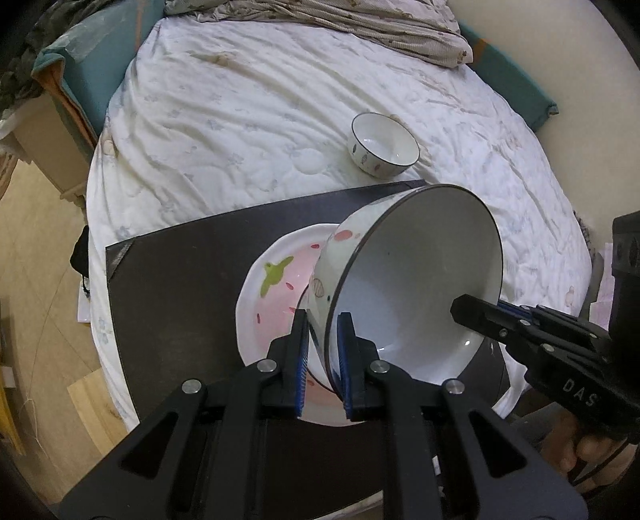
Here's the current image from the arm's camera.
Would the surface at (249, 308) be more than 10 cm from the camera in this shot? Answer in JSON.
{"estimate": true}

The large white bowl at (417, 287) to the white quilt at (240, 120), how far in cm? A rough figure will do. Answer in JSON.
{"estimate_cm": 36}

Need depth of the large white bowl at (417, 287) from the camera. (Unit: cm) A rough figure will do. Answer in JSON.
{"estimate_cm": 14}

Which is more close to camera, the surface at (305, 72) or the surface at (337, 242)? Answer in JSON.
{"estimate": "surface at (337, 242)"}

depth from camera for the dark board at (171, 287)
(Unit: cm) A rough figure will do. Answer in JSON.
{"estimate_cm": 23}

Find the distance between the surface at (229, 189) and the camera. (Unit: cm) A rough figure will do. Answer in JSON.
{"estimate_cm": 29}

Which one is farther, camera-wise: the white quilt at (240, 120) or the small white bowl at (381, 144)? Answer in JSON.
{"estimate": "small white bowl"}

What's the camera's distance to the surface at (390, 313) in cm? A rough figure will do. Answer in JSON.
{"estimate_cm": 14}

